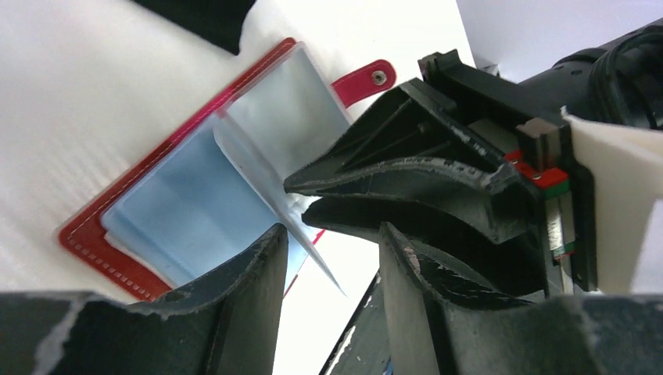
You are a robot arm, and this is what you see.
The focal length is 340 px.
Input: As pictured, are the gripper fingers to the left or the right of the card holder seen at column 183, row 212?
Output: right
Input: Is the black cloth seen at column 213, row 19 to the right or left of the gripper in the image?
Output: left
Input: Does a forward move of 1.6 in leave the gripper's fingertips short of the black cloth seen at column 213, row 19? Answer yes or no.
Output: yes
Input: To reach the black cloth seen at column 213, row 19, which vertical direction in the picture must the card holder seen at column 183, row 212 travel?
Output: up
